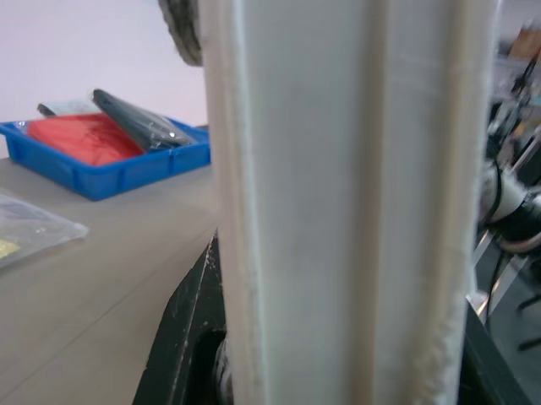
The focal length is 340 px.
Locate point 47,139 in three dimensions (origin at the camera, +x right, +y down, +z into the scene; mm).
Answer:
(-376, -109, 555)

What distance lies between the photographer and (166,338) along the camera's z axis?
0.061m

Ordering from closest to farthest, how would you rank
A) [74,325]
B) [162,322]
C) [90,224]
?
1. [162,322]
2. [74,325]
3. [90,224]

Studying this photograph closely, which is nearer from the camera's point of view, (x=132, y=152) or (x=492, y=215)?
(x=492, y=215)

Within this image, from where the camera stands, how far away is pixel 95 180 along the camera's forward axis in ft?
1.682

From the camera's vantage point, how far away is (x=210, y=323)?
6.2 centimetres

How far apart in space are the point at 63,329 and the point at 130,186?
0.321m

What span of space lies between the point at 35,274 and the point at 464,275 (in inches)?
16.85

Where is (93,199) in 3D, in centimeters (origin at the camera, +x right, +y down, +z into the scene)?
(-28.3, -0.7, 52.7)

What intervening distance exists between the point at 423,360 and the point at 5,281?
16.60 inches

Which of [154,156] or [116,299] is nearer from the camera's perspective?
[116,299]

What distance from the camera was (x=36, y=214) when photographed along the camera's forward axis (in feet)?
1.484

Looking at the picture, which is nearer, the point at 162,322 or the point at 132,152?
the point at 162,322

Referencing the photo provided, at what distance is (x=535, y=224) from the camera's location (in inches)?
14.18

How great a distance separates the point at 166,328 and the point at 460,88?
67 mm

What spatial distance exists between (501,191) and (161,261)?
15.81 inches

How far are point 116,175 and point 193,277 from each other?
538 millimetres

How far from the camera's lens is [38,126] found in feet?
1.870

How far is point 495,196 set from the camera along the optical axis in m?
0.343

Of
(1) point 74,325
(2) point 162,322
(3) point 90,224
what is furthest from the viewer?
(3) point 90,224

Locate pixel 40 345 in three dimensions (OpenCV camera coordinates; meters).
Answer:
(-0.205, 0.127, 0.292)

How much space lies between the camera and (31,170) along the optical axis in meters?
0.583

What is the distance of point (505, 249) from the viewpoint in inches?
15.12
